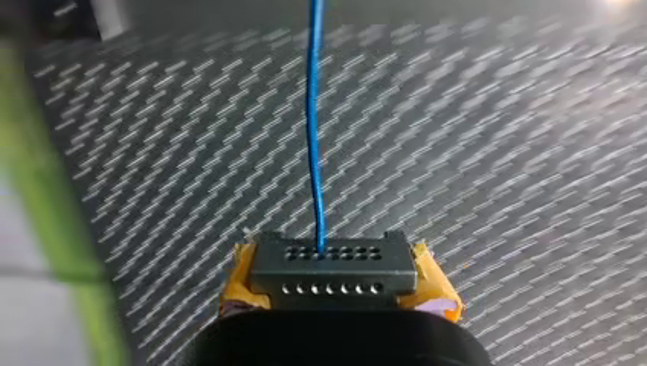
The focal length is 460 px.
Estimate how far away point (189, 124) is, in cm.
32.4
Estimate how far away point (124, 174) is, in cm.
35.3
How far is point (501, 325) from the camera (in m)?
0.359
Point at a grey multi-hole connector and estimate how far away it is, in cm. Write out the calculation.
Location: (356, 276)
Edges: (251, 270), (415, 270)
Apparent span = 415 - 251 = 164 px
Actual span ~ 4.1 cm
Distance = focal length * actual span / apparent span = 460 * 4.1 / 164 = 11.5 cm
